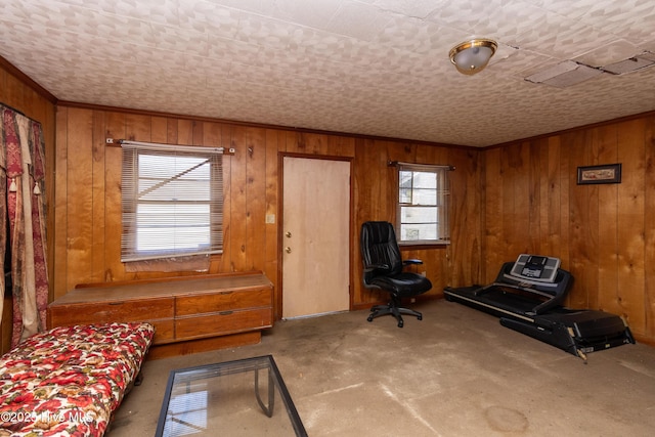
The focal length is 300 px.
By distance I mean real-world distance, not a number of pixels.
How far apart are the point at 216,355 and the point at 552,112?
396 centimetres

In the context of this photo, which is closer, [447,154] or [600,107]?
[600,107]

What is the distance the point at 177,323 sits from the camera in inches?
102

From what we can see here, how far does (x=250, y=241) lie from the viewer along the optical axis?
345 centimetres

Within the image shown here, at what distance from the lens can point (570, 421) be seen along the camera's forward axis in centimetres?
186

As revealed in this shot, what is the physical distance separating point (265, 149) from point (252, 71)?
4.51 feet

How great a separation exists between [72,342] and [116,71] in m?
1.88

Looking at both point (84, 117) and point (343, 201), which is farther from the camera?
point (343, 201)

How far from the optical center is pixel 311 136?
3711 mm

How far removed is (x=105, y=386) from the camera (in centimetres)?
157

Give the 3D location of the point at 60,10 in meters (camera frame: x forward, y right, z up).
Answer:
(1.53, -1.35, 1.05)

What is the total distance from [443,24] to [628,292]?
3.43m

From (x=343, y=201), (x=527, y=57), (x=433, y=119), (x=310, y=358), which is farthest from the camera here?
(x=343, y=201)

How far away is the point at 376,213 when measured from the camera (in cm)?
407

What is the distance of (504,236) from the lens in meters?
4.45

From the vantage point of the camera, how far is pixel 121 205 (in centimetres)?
296

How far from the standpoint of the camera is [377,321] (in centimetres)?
353

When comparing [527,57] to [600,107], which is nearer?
[527,57]

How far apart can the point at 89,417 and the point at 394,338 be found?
97.4 inches

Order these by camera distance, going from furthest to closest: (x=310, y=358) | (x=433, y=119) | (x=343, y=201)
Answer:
(x=343, y=201), (x=433, y=119), (x=310, y=358)

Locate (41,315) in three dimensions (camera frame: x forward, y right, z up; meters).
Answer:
(2.37, -2.23, -0.76)

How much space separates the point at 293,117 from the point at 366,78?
3.74 feet

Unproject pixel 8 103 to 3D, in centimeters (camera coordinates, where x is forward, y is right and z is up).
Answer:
(211, -222, 80)
